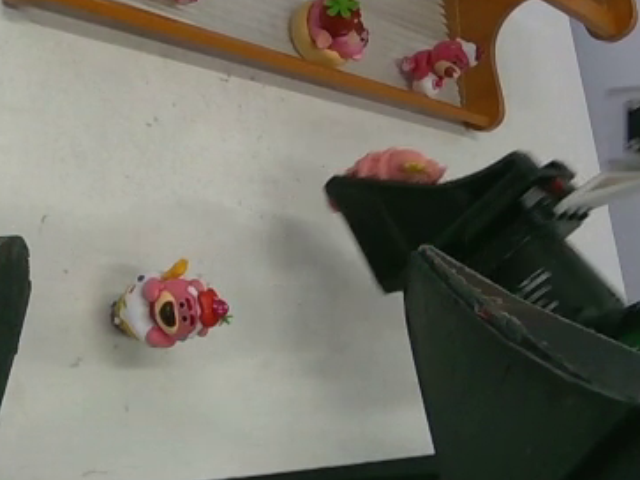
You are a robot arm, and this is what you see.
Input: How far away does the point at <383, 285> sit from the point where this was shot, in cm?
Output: 38.5
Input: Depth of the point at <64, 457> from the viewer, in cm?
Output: 34.9
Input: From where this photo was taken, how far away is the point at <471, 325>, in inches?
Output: 4.4
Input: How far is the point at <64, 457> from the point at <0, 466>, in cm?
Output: 3.3
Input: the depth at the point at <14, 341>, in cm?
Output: 13.8
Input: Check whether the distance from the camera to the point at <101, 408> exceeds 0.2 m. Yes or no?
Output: Yes.
